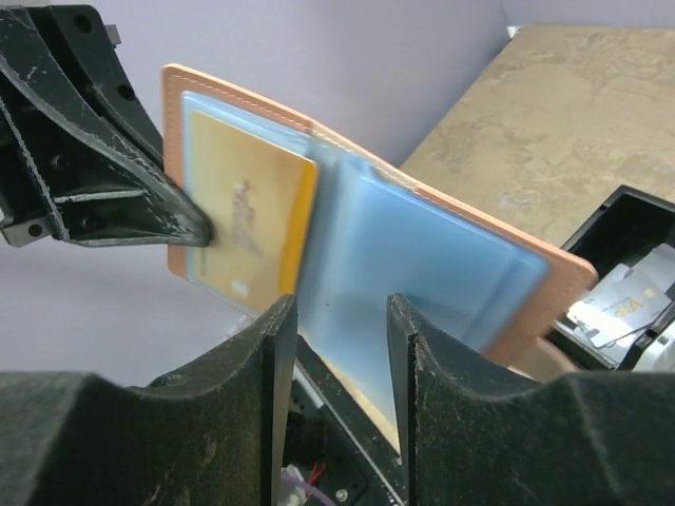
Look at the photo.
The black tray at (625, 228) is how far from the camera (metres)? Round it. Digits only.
0.46
